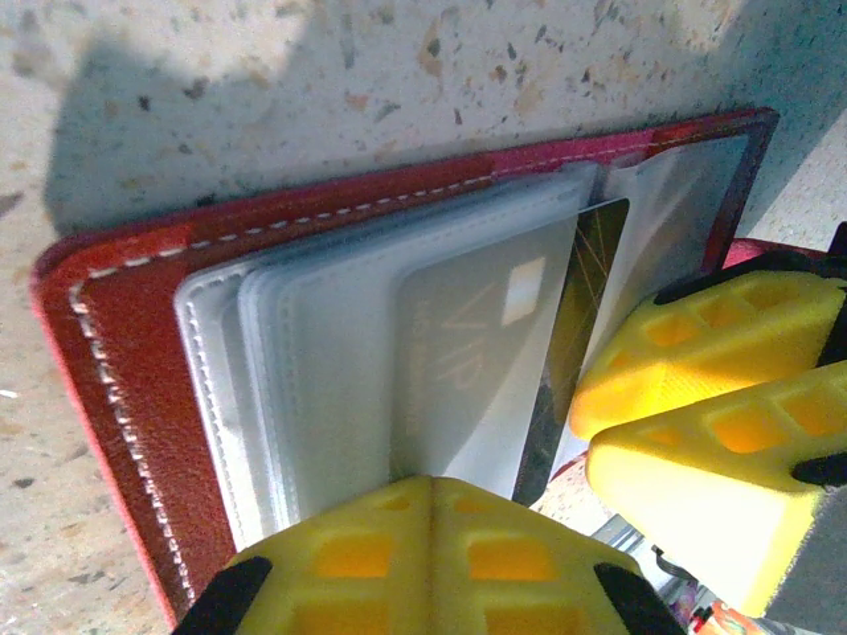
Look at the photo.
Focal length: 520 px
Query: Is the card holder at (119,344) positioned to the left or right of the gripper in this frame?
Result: Left, that's it.
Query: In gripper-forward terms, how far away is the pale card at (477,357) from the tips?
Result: Roughly 9 mm ahead of the tips.
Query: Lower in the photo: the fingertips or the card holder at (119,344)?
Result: The fingertips are lower in the photo.
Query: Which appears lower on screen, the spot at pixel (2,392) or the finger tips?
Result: In the picture, the finger tips appear lower than the spot at pixel (2,392).
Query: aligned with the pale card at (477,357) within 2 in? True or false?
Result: True.
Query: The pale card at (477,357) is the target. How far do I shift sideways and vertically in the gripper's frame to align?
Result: Go 8 mm right and 26 mm up.
